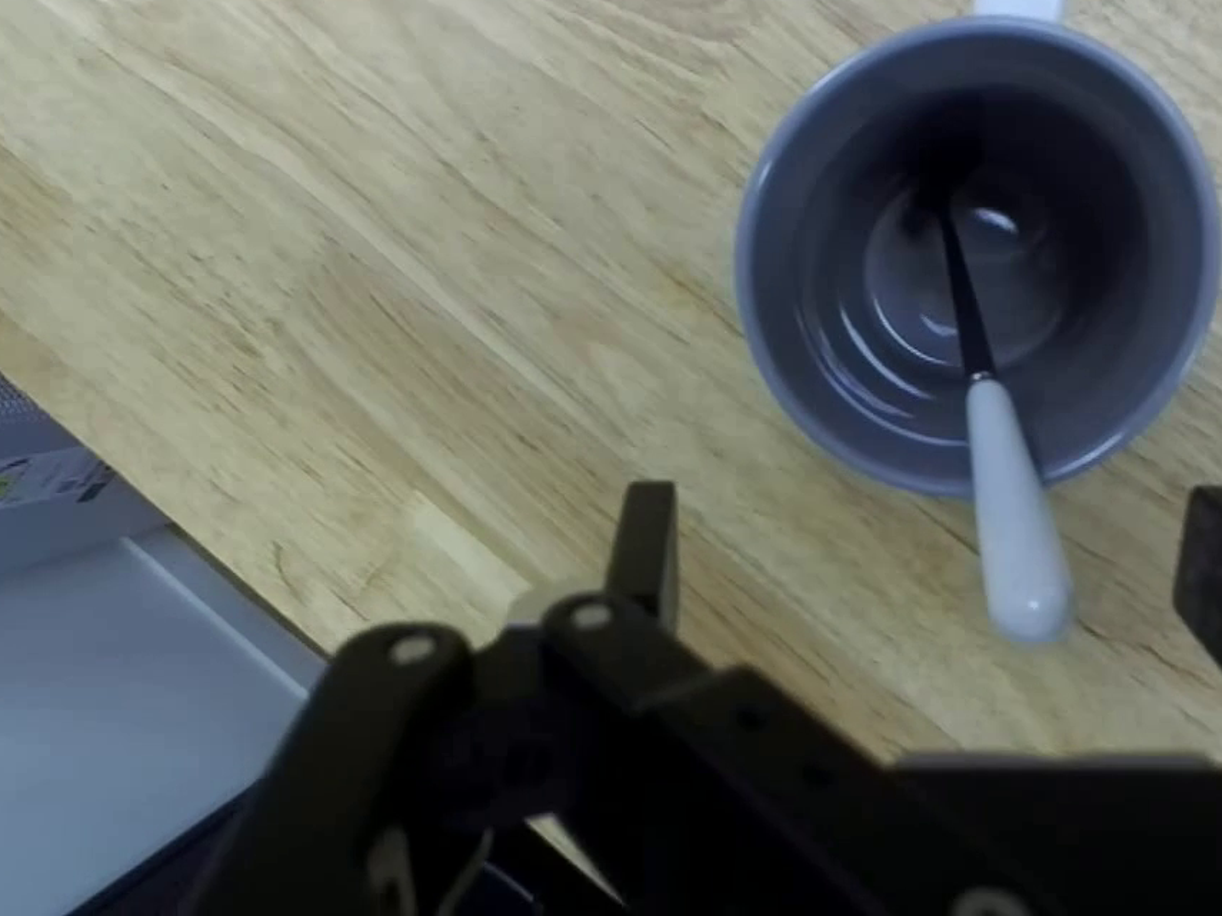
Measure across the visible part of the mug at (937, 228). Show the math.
Physical size ≈ 8.2 cm
Edge pixels: (743, 320), (1180, 114)
Size in pixels = √((1180 - 743)² + (320 - 114)²) = 483 px
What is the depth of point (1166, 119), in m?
0.174
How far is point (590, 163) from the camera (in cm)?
32.7
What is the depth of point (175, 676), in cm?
103.7
